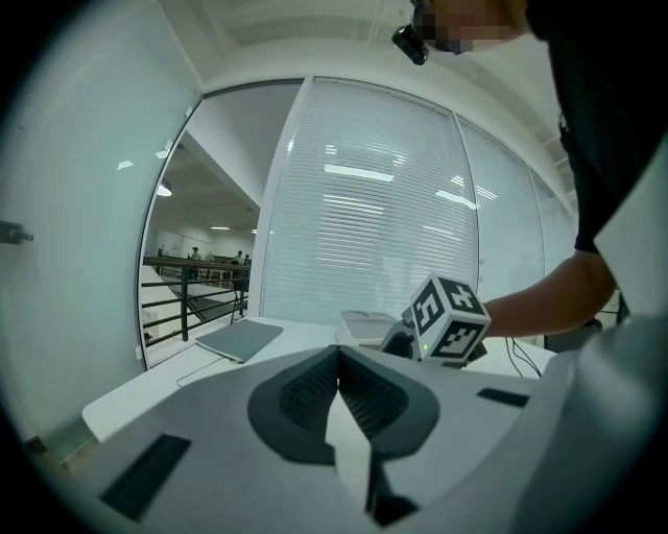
The range from the camera to point column 433, row 326 is 0.145 metres.
The image puts point column 459, row 266 at a depth of 0.674 metres.
Along the camera's viewing axis, point column 262, row 174 is 2.452 metres out.
Between point column 201, row 238 and point column 402, row 282, the one more in the foreground is point column 402, row 282.
Point column 350, row 268 has a depth from the camera of 0.648 metres.
From the viewpoint of this photo, point column 220, row 220 is 2.601 metres away.
